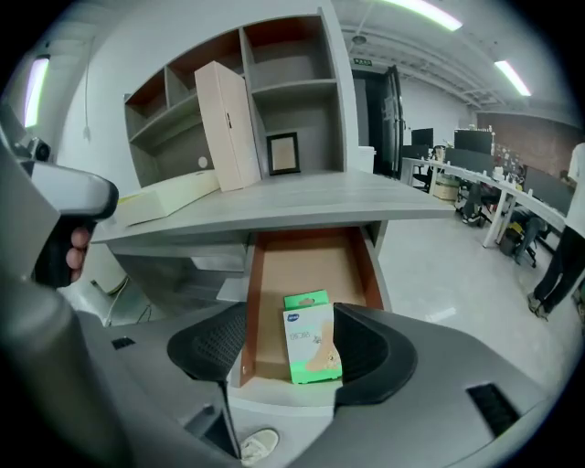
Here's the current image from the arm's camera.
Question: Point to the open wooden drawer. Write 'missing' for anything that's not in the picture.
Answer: (266, 303)

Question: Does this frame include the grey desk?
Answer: yes

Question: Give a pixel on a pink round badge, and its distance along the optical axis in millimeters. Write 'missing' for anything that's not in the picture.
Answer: missing

